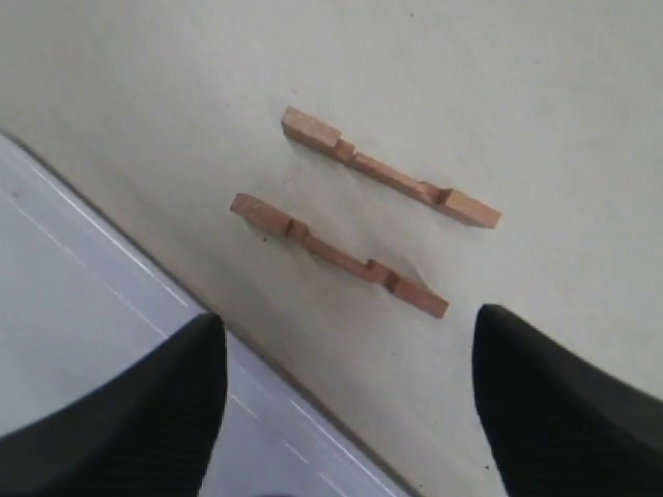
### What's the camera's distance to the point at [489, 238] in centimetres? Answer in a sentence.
Seen from the camera, the point at [489, 238] lies at a depth of 19.0 cm.

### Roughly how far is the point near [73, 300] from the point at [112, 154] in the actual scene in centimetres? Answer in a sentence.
In the real scene, the point near [73, 300] and the point at [112, 154] are separated by 5.2 cm, point to point.

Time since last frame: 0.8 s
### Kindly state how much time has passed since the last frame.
The time since the last frame is 0.8 s.

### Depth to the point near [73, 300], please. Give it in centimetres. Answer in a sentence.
Looking through the camera, the point near [73, 300] is about 17.7 cm away.

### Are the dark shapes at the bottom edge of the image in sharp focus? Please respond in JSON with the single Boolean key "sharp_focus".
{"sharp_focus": false}

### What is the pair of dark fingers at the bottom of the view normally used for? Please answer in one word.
Gripping

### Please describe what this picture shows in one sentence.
Two reddish-brown, notched bar-shaped pieces lie on a pale surface beside a light grey, straight-edged object, with two blurred dark gripper fingers in the foreground.

